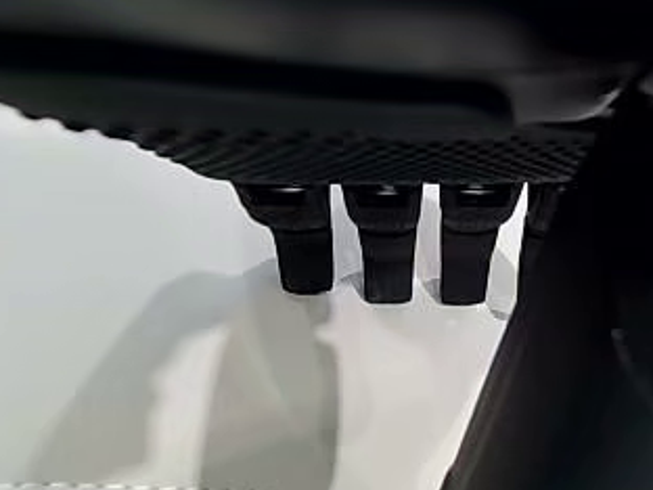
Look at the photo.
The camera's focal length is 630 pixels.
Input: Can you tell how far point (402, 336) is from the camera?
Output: 17.5 centimetres
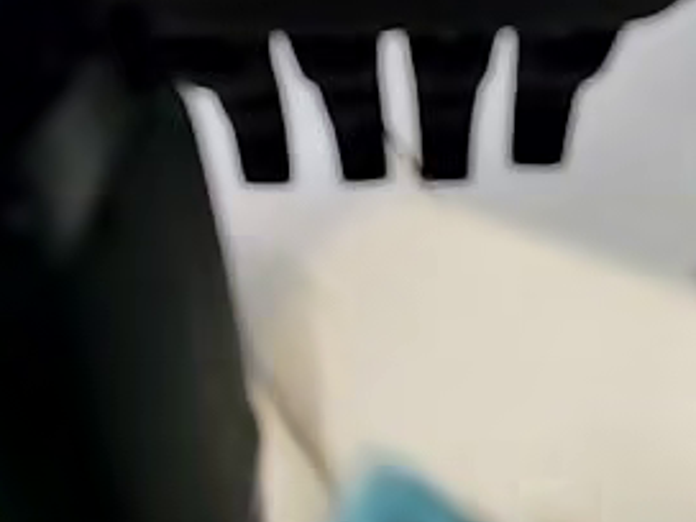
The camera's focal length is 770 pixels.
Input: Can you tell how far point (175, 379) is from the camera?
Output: 7.5 centimetres
